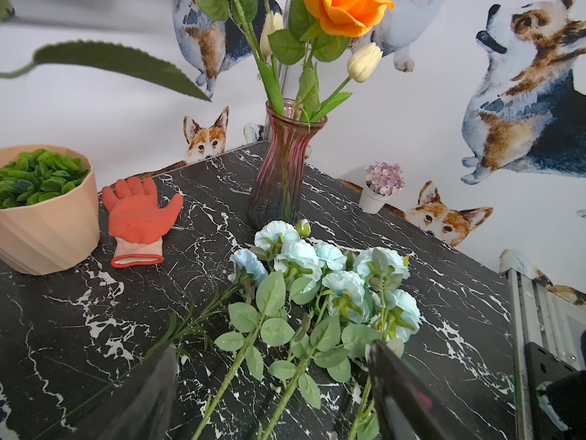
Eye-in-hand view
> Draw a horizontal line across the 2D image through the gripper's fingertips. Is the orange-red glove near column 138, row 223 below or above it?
Above
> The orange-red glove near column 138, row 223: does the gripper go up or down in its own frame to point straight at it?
down
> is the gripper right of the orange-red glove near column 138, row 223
Yes
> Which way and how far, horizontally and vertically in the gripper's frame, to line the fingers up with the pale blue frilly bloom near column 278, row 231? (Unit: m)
0.01 right; 0.12 down
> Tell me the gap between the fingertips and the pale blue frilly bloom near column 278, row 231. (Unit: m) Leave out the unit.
0.31
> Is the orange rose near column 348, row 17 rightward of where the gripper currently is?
Yes
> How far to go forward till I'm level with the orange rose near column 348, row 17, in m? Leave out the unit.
0.18
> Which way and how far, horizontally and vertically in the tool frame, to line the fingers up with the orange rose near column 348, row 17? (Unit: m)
0.06 right; 0.13 up
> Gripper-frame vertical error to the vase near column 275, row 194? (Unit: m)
0.07 down
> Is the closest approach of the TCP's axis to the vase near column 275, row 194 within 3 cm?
No
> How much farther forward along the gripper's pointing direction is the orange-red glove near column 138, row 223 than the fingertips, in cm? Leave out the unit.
29
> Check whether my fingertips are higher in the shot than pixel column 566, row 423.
Yes
